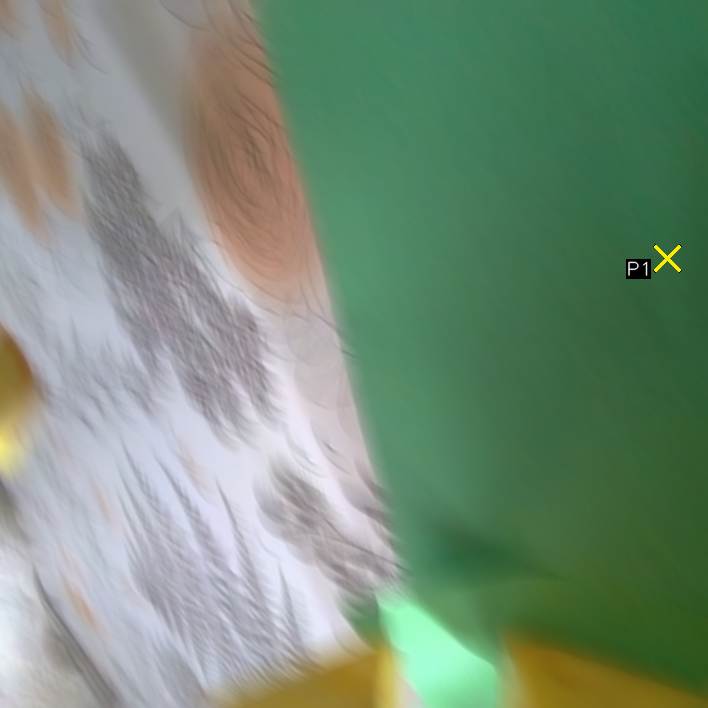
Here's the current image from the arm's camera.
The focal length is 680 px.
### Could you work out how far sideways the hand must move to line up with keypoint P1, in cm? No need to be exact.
2 right

